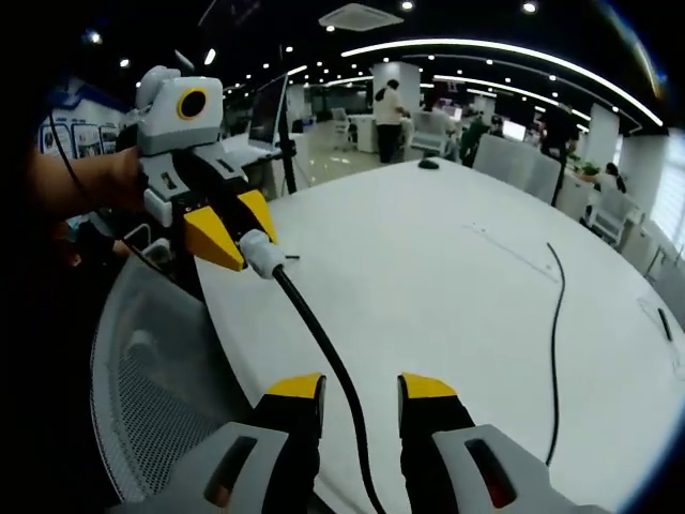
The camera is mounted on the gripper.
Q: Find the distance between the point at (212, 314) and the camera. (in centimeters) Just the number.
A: 32.8
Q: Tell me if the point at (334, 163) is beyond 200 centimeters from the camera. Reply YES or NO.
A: YES.
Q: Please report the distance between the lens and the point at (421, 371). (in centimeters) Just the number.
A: 26.1
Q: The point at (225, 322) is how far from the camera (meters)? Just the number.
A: 0.317
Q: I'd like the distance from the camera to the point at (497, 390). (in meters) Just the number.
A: 0.224
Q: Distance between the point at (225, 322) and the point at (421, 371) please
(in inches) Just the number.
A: 11.9
